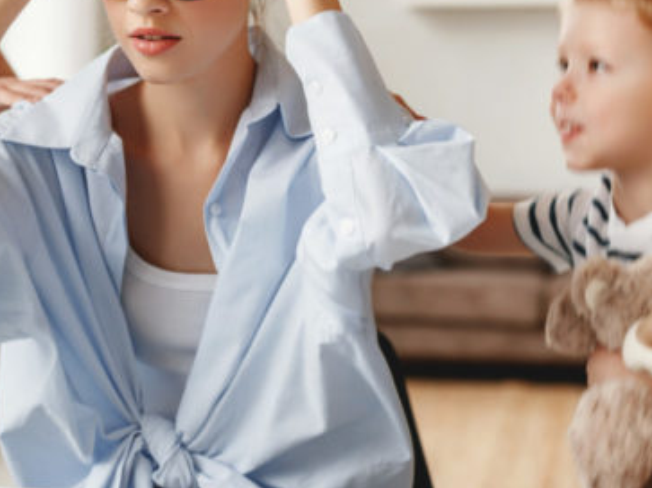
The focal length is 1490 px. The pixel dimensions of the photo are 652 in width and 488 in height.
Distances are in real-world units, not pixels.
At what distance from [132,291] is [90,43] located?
13.1 ft

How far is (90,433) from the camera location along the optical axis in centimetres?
130

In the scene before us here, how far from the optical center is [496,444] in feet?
14.8

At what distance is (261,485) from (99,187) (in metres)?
0.30

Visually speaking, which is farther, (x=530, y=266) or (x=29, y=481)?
(x=530, y=266)

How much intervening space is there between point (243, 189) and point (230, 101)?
10 cm

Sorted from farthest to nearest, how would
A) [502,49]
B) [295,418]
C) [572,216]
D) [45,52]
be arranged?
[502,49] > [45,52] > [572,216] > [295,418]

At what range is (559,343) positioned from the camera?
4.67ft

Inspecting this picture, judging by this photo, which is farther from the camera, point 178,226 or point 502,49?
point 502,49

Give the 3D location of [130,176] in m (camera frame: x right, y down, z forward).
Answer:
(-0.19, -0.06, 1.40)

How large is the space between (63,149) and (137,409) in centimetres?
25

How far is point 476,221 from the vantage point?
3.88ft

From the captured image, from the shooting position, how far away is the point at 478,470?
412cm

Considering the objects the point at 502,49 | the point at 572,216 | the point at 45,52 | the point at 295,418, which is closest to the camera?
the point at 295,418

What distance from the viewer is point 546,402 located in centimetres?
527

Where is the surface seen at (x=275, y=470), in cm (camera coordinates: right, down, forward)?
(-4, 19, 128)

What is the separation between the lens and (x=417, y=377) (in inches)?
231

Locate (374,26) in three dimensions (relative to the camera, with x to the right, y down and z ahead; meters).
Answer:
(0.22, -0.98, 6.70)

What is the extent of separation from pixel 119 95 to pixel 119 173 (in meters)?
0.13

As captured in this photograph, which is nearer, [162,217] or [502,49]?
[162,217]

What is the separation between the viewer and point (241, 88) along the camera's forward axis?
1401 mm

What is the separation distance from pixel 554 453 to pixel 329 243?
130 inches

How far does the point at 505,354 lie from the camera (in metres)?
5.68
